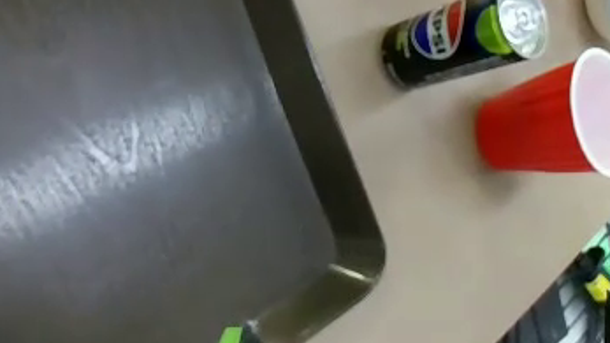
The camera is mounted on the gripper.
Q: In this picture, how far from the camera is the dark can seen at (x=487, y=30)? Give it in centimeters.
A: approx. 39.7 centimeters
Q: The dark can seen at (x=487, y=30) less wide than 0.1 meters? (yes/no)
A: yes
